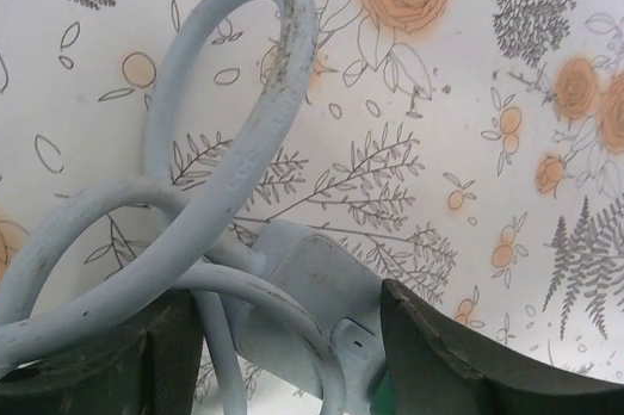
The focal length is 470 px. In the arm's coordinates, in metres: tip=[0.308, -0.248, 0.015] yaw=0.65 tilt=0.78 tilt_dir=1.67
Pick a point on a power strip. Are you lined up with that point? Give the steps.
Power strip: pixel (307, 265)
Going straight down, the gripper lands at: (289, 286)
Offset right in the picture ≈ 0.002 m
Offset up in the picture ≈ 0.008 m
Picture right, in the arm's axes = (cos(yaw), sin(yaw)) = (cos(0.65), sin(0.65)) = (0.796, 0.605)
Picture up, in the arm's axes = (-sin(yaw), cos(yaw)) = (-0.605, 0.796)
Move = offset right · picture right + offset up · picture up = 0.002 · (0.796, 0.605) + 0.008 · (-0.605, 0.796) = (-0.003, 0.008) m
Goal = tip + move = (0.308, -0.248) + (-0.003, 0.008) = (0.305, -0.240) m
Length of the move = √((-0.003)² + 0.008²) = 0.009 m
Lined up (within 0.02 m)? 0.009 < 0.02, so yes
